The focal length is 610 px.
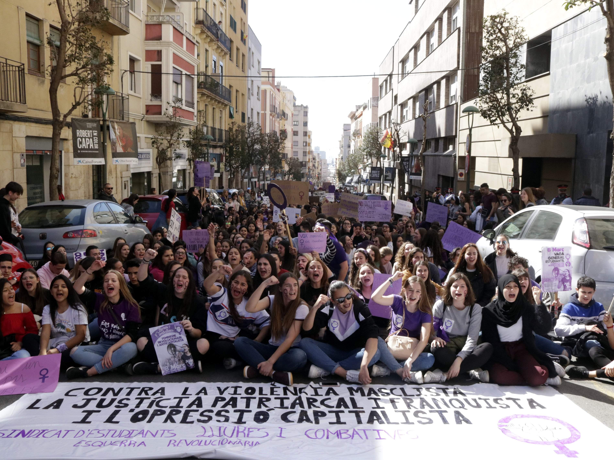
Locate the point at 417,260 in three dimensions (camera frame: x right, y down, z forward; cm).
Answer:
(140, 39, 770)

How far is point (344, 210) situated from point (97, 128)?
734 cm

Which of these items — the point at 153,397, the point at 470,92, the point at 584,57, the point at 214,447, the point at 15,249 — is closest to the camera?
the point at 214,447

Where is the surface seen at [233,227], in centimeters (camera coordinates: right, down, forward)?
(-180, -6, 1492)

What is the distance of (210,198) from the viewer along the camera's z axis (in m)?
21.6

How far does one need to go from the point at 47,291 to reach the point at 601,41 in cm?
1535

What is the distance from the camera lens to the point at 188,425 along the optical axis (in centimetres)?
516

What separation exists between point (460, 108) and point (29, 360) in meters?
28.8

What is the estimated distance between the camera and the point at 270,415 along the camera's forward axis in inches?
213

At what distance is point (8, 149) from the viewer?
56.9 feet

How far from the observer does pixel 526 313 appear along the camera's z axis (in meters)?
6.42

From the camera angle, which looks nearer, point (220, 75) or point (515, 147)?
point (515, 147)

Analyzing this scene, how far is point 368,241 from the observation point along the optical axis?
10.8 m

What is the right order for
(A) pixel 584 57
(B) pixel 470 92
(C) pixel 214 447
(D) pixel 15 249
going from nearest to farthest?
(C) pixel 214 447 → (D) pixel 15 249 → (A) pixel 584 57 → (B) pixel 470 92

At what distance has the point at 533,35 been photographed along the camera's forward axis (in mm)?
21217

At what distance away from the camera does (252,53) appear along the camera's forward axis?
2652 inches

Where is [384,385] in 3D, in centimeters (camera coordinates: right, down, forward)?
(80, 161, 627)

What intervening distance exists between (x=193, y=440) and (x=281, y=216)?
8.29m

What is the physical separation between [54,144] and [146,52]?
1641cm

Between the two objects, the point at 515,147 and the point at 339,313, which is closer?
the point at 339,313

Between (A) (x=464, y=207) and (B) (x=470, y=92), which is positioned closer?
(A) (x=464, y=207)

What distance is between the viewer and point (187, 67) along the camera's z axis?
33.4 meters

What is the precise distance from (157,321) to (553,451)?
4392mm
